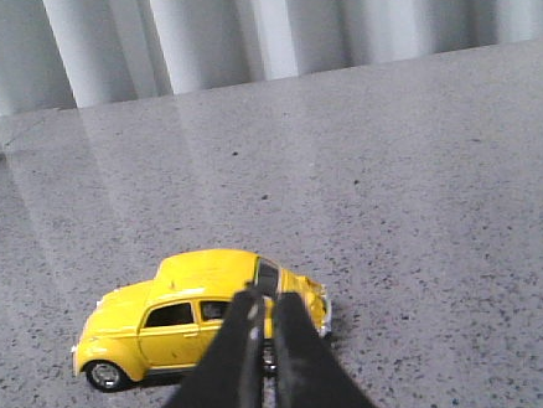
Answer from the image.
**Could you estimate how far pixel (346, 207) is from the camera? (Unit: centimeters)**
36.0 centimeters

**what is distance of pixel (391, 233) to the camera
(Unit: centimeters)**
32.3 centimeters

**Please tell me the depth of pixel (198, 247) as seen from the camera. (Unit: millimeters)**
352 millimeters

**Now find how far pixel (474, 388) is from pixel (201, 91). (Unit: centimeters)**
51.1 centimeters

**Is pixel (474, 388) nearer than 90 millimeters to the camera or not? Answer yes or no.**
no

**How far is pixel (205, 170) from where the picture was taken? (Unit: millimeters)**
456 millimeters

